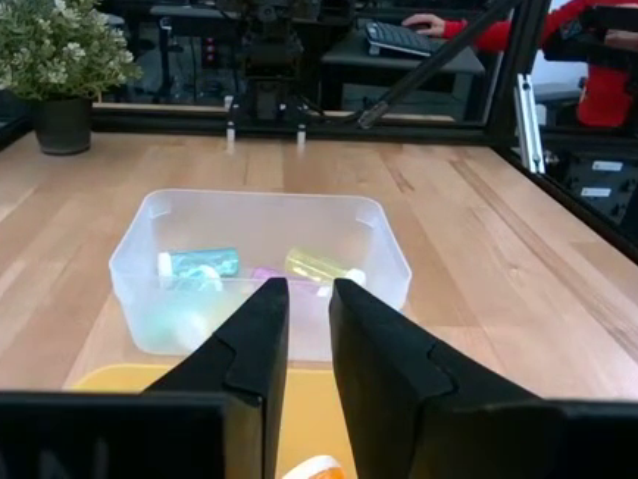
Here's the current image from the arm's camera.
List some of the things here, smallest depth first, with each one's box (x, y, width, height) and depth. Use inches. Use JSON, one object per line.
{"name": "yellow tray", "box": [74, 364, 282, 114], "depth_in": 10.8}
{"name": "clear plastic bin", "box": [109, 190, 303, 171], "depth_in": 12.0}
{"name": "blue bottle", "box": [157, 248, 83, 30], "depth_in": 15.4}
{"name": "yellow bottle", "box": [285, 248, 81, 37], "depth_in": 16.1}

